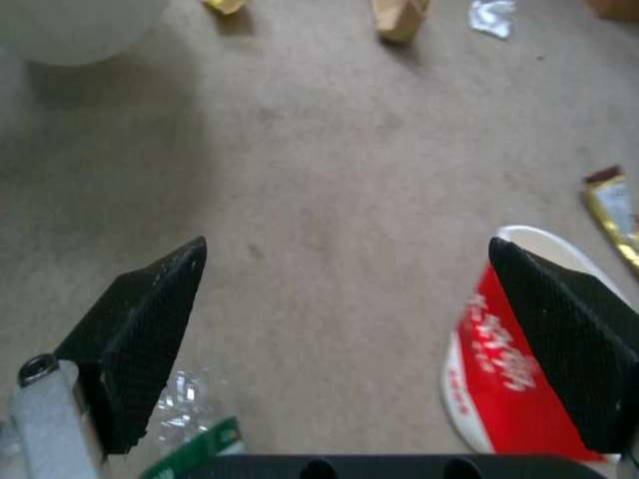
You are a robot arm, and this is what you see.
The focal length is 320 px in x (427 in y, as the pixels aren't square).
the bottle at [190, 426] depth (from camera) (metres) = 0.20
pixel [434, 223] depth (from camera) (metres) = 0.33
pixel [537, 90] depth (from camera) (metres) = 0.54
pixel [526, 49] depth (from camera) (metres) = 0.61
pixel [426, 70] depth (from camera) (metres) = 0.47
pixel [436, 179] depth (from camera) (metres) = 0.37
